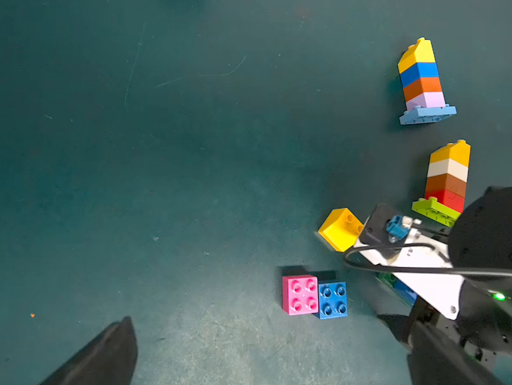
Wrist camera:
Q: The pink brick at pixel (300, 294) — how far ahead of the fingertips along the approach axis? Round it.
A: 15 cm or so.
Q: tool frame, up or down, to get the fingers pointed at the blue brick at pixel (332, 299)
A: Move down.
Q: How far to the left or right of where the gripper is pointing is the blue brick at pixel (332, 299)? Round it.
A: 6 cm right, approximately.
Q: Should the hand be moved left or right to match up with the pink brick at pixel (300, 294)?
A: For the pink brick at pixel (300, 294), it's right.
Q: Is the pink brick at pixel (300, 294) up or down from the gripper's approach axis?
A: Move the gripper down.
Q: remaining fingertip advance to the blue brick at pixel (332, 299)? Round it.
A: 15 cm along the approach axis.
